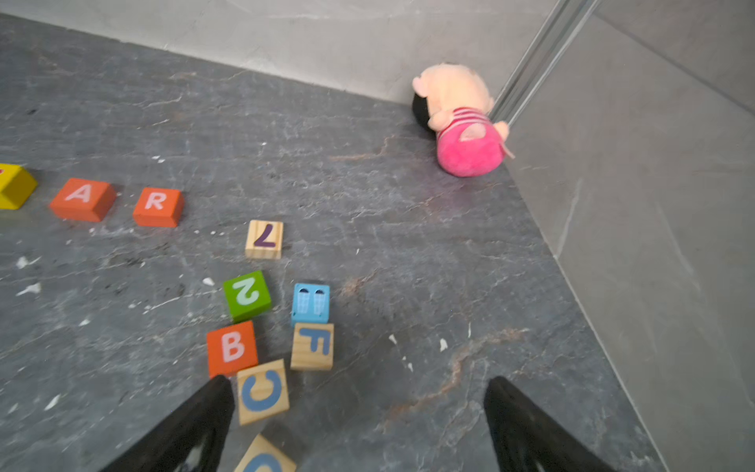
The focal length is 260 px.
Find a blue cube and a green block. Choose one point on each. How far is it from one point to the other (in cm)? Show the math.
Blue cube: at (310, 310), depth: about 20.7 cm
Green block: at (247, 295), depth: about 20.5 cm
Offset across the image: about 4.9 cm
Depth offset = 20.7 - 20.5 = 0.2 cm
Straight-line distance = sqrt(offset across the image^2 + depth offset^2) = sqrt(4.9^2 + 0.2^2) = 4.9 cm
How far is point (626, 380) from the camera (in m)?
0.286
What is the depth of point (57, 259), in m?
0.203
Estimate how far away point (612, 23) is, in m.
0.362
